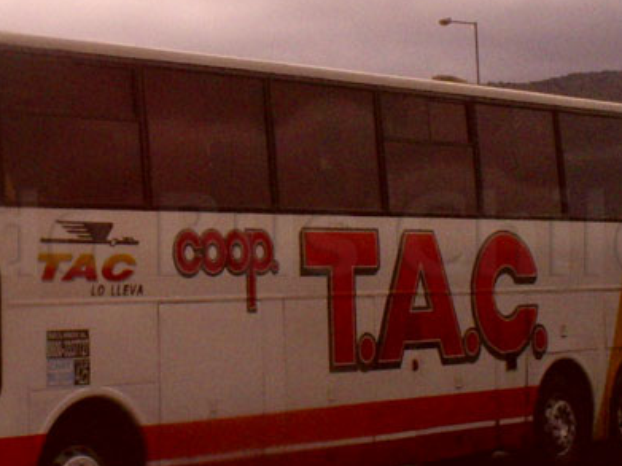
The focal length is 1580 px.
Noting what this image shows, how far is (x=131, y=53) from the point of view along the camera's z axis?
1206cm

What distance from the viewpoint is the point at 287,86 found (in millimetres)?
13497

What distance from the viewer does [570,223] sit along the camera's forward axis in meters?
16.8

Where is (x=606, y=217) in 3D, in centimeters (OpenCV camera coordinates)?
(317, -17, 1727)

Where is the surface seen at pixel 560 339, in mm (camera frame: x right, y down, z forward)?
(2582, 1106, 16652)

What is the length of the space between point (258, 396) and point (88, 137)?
2.81m

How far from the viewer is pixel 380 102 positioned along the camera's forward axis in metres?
14.6

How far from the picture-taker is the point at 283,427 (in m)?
13.3

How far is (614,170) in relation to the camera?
57.2 feet

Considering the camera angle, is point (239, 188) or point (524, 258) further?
point (524, 258)

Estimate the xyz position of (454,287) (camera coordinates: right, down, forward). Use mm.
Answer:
(1354, 513, 15157)

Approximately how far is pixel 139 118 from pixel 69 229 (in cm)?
117

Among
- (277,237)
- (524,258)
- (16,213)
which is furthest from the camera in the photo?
(524,258)

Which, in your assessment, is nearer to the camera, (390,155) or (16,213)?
(16,213)

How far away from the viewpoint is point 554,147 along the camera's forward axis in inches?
654

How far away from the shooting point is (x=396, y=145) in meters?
14.5

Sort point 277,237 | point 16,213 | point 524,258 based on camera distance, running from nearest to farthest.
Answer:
point 16,213
point 277,237
point 524,258

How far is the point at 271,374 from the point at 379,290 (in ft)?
5.41

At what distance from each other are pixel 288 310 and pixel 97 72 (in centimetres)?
285

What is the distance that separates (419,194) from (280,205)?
200 centimetres

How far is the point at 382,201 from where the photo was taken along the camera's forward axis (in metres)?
14.3

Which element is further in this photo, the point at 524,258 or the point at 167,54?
the point at 524,258

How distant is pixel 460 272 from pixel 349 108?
2117 millimetres
